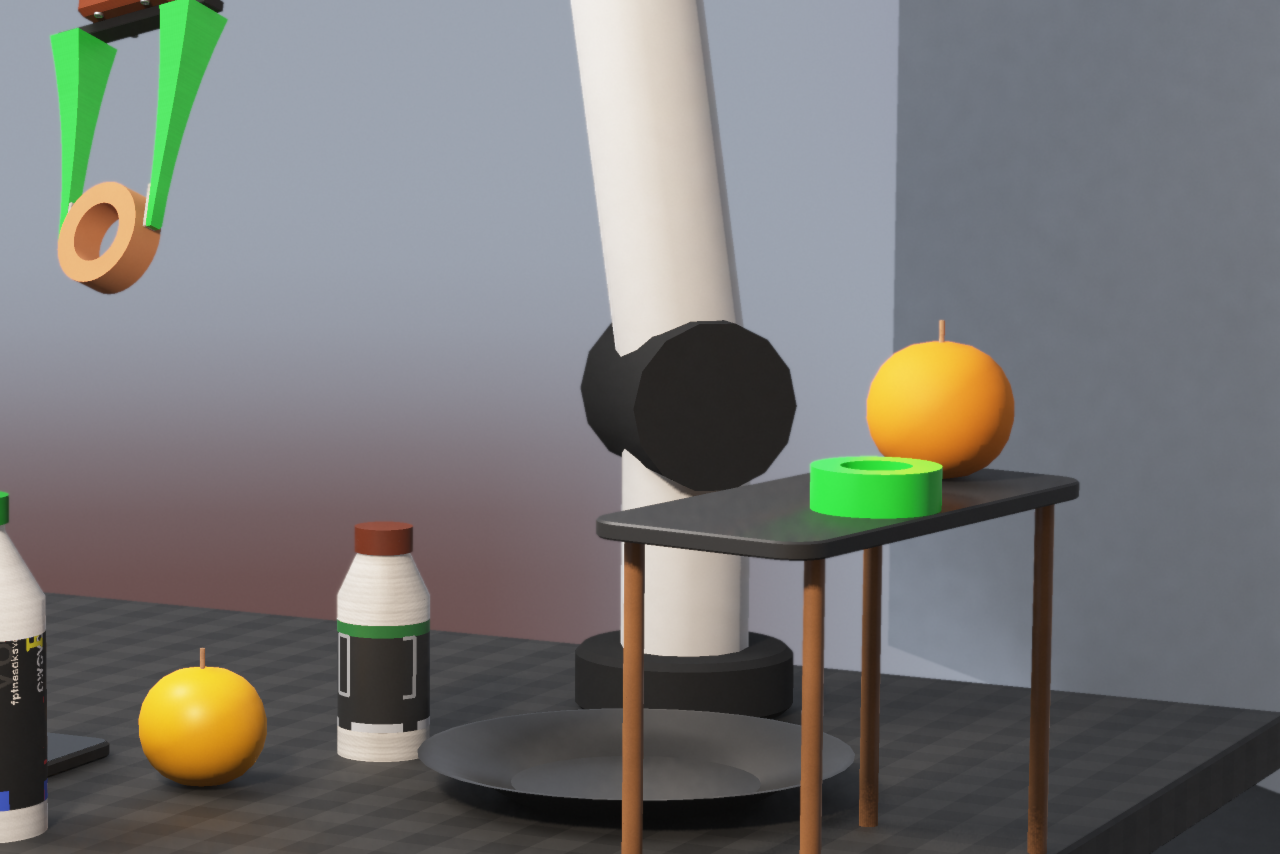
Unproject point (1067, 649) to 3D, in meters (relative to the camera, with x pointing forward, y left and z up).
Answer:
(6.554, -0.713, -0.371)

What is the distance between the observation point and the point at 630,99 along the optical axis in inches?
81.67

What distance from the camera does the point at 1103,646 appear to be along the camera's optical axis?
6443 millimetres

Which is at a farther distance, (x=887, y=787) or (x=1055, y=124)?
(x=1055, y=124)

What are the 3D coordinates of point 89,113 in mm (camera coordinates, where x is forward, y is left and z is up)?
(2075, 291, 166)

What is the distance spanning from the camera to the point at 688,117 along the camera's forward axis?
208.1cm

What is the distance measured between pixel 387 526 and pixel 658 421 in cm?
16.2

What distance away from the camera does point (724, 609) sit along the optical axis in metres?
2.123

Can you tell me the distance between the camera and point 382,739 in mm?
2010

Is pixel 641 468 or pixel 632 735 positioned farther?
pixel 641 468

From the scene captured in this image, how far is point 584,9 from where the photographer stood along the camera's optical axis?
6.825 ft

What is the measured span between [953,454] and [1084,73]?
15.439ft

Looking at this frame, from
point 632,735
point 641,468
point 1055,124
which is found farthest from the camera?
point 1055,124

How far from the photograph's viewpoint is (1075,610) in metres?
6.523

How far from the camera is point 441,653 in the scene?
2310mm

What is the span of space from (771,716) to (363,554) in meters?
0.257

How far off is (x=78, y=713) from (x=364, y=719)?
201 millimetres

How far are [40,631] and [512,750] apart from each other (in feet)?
0.907

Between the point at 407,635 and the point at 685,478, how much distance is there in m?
0.183

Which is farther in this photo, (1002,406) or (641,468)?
(641,468)

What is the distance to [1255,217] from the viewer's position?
5.963 meters

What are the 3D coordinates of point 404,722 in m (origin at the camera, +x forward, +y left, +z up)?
(2.012, 0.121, -0.151)

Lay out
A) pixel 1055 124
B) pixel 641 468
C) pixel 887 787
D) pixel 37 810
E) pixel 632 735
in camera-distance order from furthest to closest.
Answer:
pixel 1055 124
pixel 641 468
pixel 887 787
pixel 37 810
pixel 632 735
